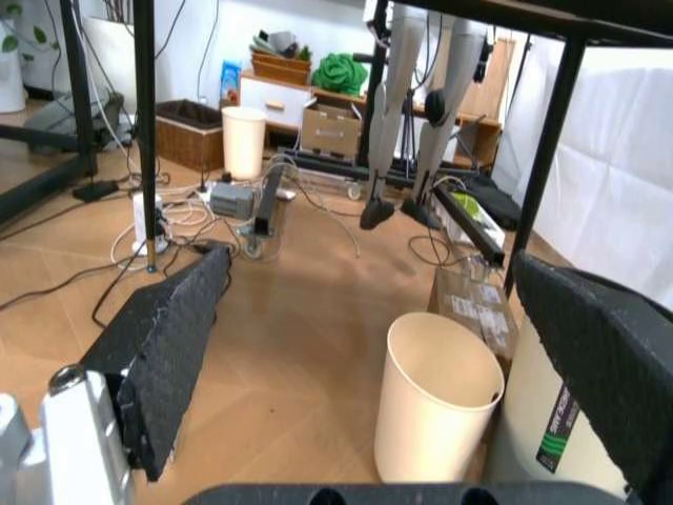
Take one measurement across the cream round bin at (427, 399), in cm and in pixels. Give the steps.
Real span: about 20.0 cm
Edge pixels: (381, 394), (493, 408)
Apparent span = sqrt((493 - 381)^2 + (408 - 394)^2) = 113 px
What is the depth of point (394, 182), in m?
1.976
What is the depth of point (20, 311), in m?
0.919
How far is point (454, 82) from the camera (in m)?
1.181
